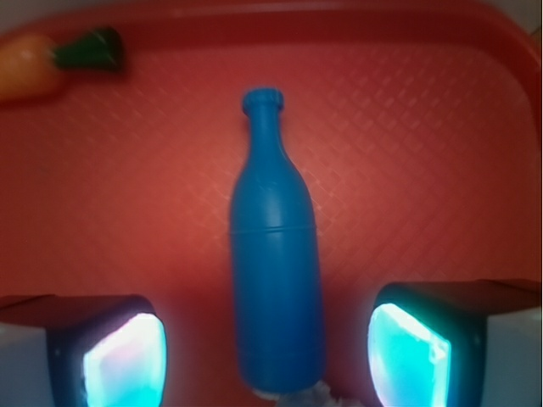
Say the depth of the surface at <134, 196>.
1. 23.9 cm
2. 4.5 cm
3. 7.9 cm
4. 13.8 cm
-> 4. 13.8 cm
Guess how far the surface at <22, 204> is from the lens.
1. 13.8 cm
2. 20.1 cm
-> 1. 13.8 cm
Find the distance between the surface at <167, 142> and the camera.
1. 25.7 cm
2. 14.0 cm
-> 2. 14.0 cm
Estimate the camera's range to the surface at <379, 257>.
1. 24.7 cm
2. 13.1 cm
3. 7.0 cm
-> 2. 13.1 cm
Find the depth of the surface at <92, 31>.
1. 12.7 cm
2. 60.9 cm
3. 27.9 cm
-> 1. 12.7 cm
